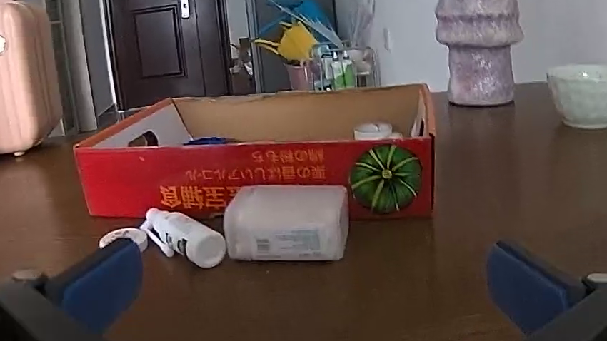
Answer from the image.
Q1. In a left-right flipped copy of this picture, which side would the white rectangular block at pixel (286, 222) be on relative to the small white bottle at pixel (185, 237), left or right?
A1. Left

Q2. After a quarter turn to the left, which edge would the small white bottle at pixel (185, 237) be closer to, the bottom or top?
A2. Bottom

